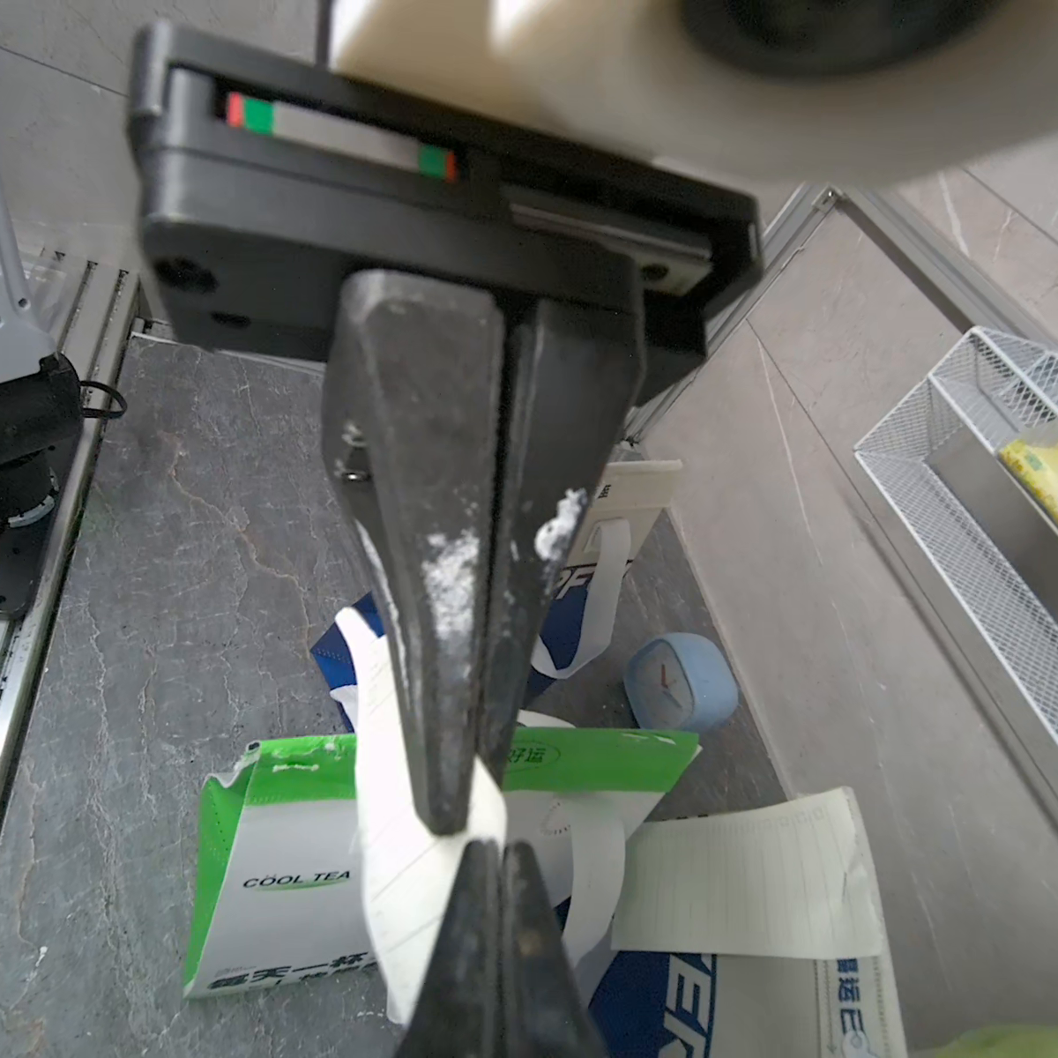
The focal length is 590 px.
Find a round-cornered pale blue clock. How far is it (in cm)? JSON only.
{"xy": [682, 692], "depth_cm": 57.4}
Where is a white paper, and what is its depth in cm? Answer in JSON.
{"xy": [747, 883], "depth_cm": 30.9}
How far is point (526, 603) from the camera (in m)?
0.09
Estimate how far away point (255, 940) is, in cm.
27.5
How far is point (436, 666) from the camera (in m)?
0.08
